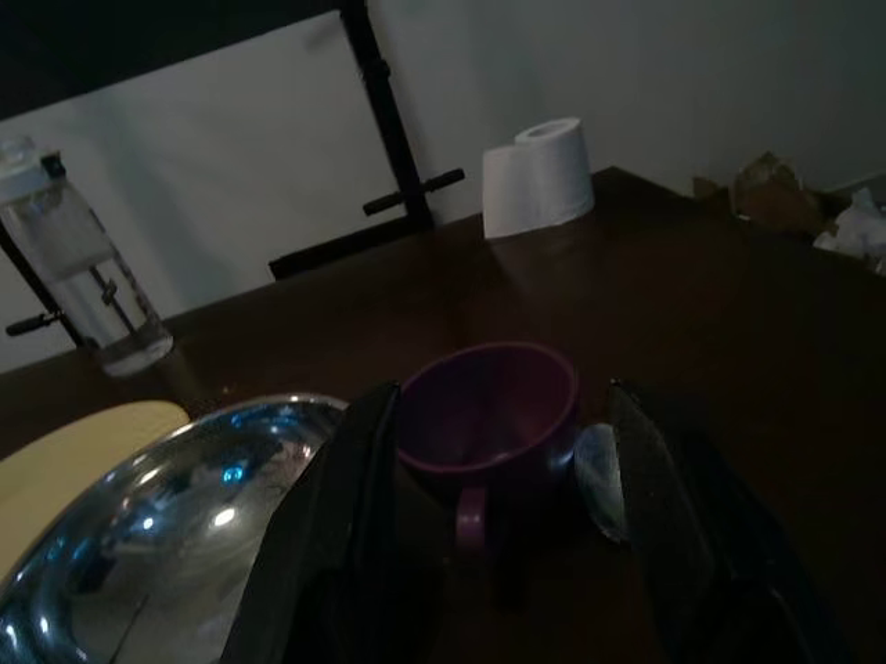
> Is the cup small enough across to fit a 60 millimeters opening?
No
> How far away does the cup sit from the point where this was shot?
Approx. 296 millimeters
